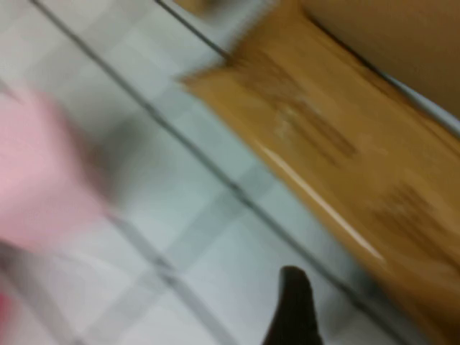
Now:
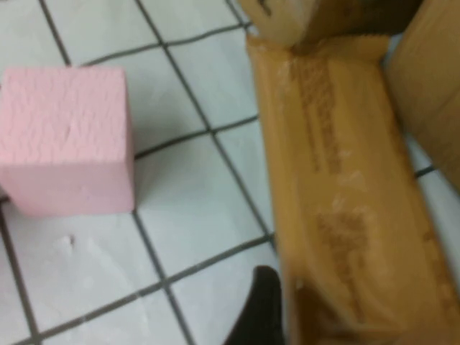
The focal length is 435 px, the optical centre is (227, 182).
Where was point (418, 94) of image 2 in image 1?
[359, 19]
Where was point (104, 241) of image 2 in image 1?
[114, 255]
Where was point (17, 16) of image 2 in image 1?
out of view
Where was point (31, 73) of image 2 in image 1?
out of view
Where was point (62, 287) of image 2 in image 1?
[91, 306]
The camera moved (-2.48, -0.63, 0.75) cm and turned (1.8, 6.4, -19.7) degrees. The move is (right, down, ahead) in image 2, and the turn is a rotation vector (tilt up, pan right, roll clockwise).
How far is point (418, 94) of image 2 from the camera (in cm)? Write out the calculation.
In image 1: (359, 19)
Lens distortion: small
Without the rotation = (359, 19) rotated by (-1.8, -6.4, 19.7) degrees = (350, 83)
Parallax in x = 350 − 418 = -68 px
Pixels from centre = 350 − 227 = 123 px
Depth = (focal length × move right − pixels from centre × move ahead) ÷ parallax = (435 × (-2.48) − 123 × 0.75) ÷ (-68) = (-1078.8 − 92.25) ÷ (-68) = -1171.05 ÷ (-68) = 17.2 cm
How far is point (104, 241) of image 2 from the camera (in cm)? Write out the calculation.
In image 1: (114, 255)
Lens distortion: small
Without the rotation = (114, 255) rotated by (-1.8, -6.4, 19.7) degrees = (39, 219)
Parallax in x = 39 − 104 = -65 px
Pixels from centre = 39 − 227 = -188 px
Depth = (focal length × move right − pixels from centre × move ahead) ÷ parallax = (435 × (-2.48) − (-188) × 0.75) ÷ (-65) = (-1078.8 − (-141)) ÷ (-65) = -937.8 ÷ (-65) = 14.4 cm
